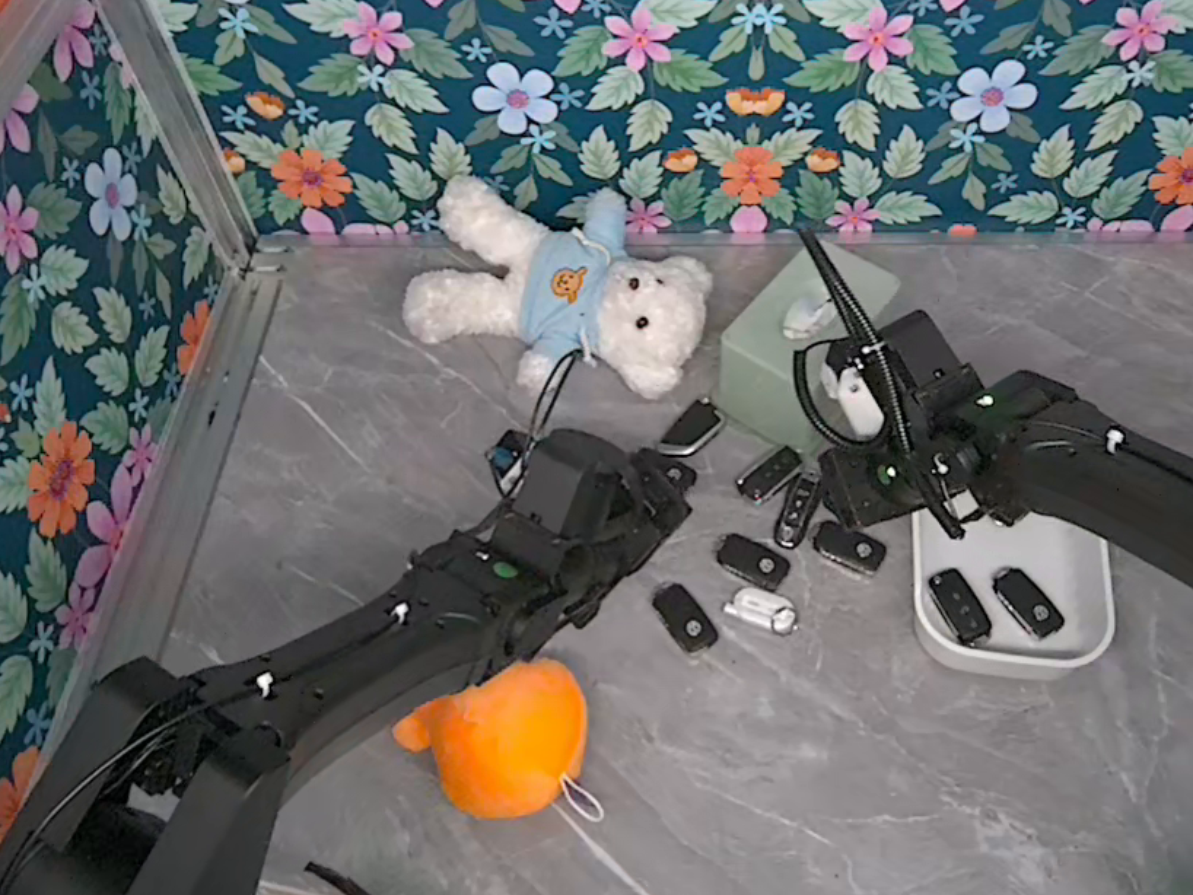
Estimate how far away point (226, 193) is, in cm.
119.4
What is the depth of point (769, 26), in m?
1.052
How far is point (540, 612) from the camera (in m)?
0.658
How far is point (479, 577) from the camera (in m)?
0.642
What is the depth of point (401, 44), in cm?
106.5
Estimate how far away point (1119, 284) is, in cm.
118.6
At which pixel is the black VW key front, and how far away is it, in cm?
(690, 630), 91.9 cm
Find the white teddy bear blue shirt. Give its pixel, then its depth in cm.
(581, 298), 106.5 cm
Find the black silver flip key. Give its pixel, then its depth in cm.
(700, 424), 105.0 cm
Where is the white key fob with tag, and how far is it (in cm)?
(778, 614), 93.1 cm
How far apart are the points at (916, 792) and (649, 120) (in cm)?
69.8
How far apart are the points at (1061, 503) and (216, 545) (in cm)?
76.1
